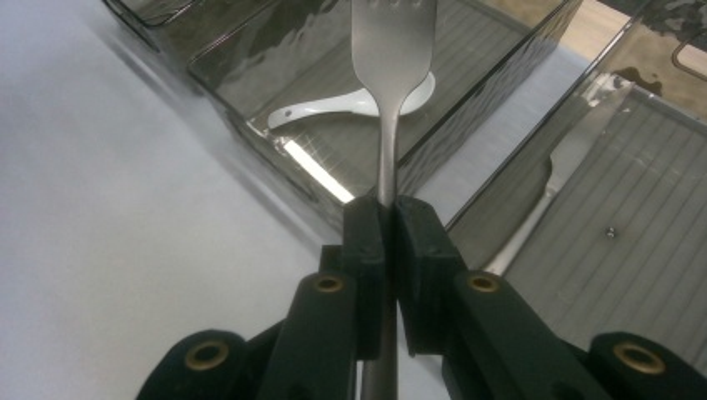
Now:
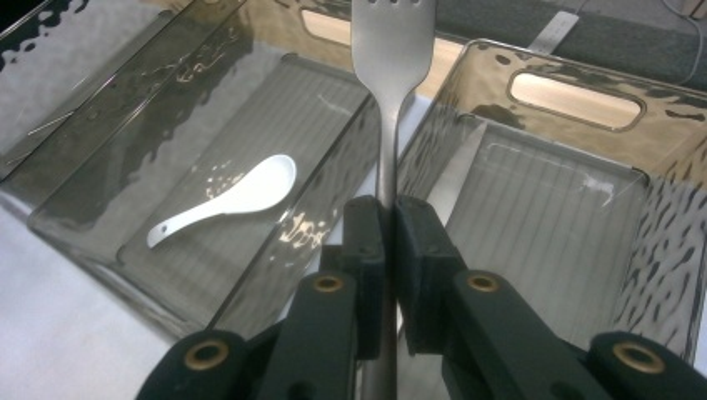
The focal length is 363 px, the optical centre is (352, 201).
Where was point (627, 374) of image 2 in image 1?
on the gripper
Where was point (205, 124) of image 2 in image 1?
[341, 22]
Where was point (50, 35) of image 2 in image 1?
out of view
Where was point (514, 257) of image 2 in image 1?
[636, 219]
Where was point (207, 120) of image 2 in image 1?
[343, 19]
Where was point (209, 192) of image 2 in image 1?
[333, 89]
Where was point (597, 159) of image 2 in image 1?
out of view
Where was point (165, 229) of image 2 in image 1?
[289, 113]
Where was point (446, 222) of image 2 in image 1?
[572, 171]
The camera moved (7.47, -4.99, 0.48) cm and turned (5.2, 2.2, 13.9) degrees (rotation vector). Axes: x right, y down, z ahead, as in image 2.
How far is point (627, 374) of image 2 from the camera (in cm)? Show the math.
Same point in image 1: it moves with the camera, so can't triangulate
Estimated depth ≈ 5.1 cm
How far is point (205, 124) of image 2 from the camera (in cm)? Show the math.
Same point in image 1: (341, 22)
Lens distortion: small
Corrected for the turn = (341, 22) rotated by (-5.2, -2.2, -13.9) degrees = (290, 70)
Parallax in x = 290 - 205 = 85 px
Pixels from centre = 290 - 352 = -62 px
Depth = (focal length * move right - pixels from centre * move ahead) / parallax = (363 * 7.47 - (-62) * 0.48) / 85 = (2711.61 - (-29.76)) / 85 = 2741.37 / 85 = 32.3 cm
